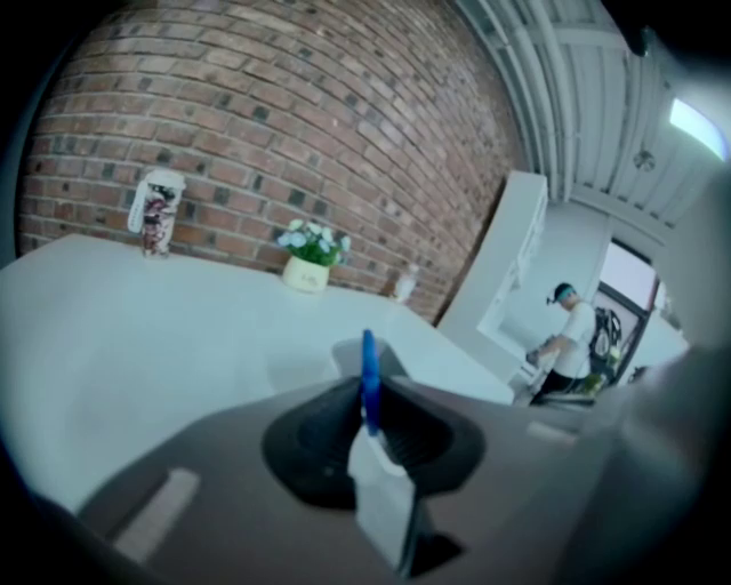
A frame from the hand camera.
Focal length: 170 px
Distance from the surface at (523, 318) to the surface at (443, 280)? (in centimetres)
Around 138.5 cm

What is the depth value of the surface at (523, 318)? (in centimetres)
Around 152.3 cm

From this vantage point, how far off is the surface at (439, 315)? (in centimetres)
Around 127.3 cm

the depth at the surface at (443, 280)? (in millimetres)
Around 1061 mm

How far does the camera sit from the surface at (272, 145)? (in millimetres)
Around 326 mm

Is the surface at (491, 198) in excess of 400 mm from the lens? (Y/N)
Y

